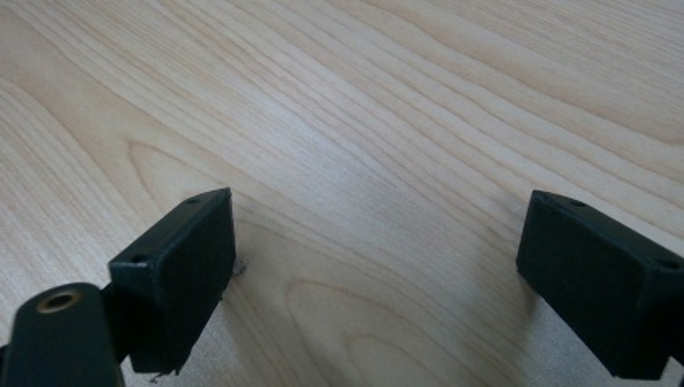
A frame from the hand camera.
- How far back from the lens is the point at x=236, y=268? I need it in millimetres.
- Estimated at 100 mm.
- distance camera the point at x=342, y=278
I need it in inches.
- That's 3.9 in.
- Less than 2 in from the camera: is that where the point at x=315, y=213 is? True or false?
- False
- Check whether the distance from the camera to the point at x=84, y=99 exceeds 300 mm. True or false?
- False
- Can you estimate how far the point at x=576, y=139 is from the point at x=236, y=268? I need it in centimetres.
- Best guess: 11.9 cm.
